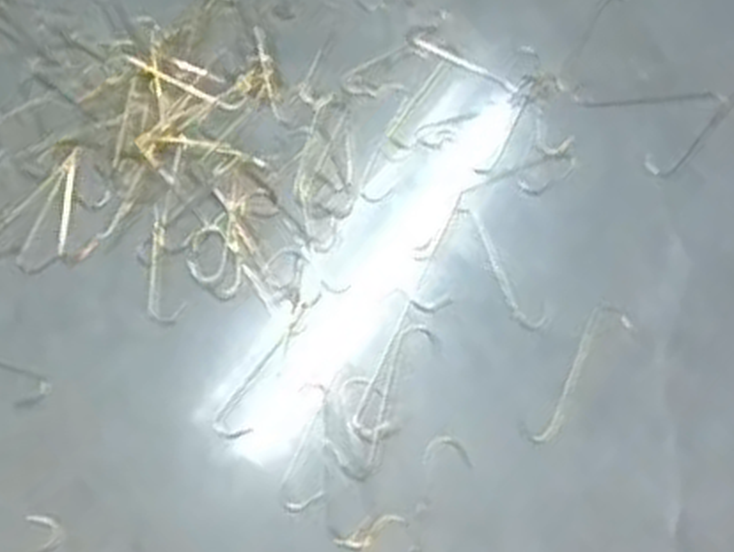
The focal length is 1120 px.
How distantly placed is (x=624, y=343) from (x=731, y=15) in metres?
0.186

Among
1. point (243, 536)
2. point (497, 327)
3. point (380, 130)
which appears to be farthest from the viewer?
point (380, 130)

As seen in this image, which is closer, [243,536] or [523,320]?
[243,536]

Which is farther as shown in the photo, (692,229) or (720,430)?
(692,229)

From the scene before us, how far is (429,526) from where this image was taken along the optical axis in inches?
14.42

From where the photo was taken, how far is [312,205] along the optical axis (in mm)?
452

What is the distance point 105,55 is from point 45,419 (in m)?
0.186

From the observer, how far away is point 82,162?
47.6cm

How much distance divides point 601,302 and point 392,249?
0.083 m

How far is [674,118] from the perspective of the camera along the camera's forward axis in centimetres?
46.5

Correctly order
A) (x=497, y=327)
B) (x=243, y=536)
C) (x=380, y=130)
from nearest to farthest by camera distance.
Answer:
(x=243, y=536) → (x=497, y=327) → (x=380, y=130)

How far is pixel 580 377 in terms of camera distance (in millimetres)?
395

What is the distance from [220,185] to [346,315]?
8.5cm

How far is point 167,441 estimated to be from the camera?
0.393m

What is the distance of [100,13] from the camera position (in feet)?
1.747

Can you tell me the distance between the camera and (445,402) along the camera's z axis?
0.393 metres

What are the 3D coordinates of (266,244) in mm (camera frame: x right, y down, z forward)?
(-39, -12, 442)

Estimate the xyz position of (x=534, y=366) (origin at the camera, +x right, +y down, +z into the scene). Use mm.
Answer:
(60, 32, 400)

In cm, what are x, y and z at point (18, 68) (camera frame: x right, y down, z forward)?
(-15.6, -9.3, 51.5)

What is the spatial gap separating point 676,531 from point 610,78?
0.680 feet

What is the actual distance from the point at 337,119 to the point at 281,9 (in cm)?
7.9

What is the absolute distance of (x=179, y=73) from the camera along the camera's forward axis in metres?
0.500
